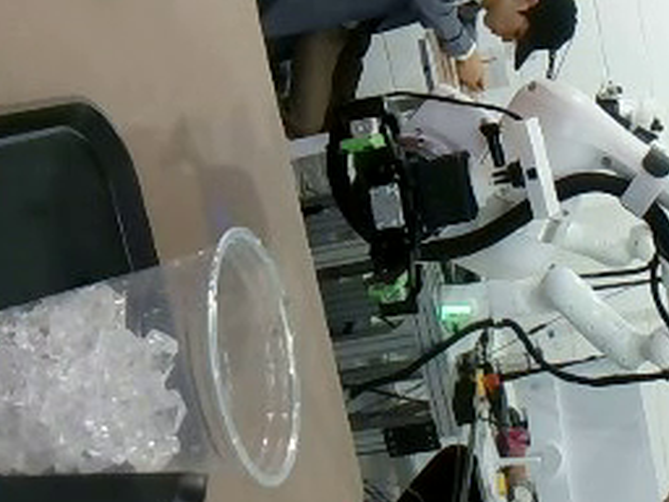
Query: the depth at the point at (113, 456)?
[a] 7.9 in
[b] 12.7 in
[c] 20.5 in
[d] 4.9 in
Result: [b] 12.7 in
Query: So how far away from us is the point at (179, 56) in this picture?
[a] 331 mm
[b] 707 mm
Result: [b] 707 mm
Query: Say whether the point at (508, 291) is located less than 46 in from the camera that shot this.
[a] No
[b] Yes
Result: [a] No
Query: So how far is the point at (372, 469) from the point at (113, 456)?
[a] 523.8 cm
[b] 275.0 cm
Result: [b] 275.0 cm
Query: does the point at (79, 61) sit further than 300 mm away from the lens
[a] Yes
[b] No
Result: [a] Yes
